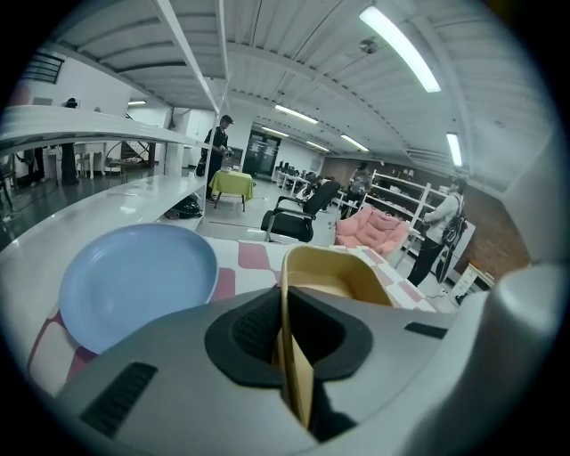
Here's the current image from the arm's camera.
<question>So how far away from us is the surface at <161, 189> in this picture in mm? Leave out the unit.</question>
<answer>842</answer>
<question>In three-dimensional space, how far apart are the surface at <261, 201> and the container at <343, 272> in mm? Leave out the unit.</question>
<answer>3309</answer>
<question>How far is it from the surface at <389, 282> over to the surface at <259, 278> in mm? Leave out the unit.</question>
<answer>360</answer>
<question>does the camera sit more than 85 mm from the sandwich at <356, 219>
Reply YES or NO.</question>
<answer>sandwich not found</answer>
